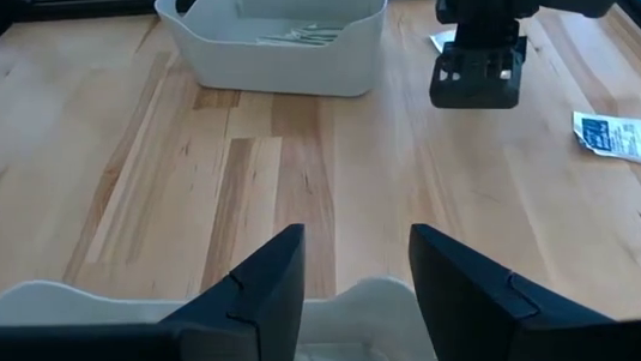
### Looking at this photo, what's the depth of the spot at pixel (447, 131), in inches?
12.7in.

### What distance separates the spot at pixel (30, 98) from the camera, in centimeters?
39.0cm.

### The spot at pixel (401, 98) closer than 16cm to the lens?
No.

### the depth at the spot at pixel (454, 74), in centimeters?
25.7cm.

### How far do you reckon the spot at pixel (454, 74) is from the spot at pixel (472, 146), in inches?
3.0in.

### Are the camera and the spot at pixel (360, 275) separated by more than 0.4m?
No.

